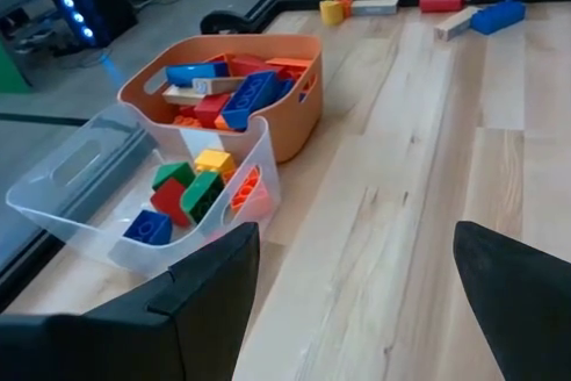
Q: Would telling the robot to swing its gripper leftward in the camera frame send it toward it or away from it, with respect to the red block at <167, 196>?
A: toward it
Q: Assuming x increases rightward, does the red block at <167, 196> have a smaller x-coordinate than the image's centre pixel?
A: yes
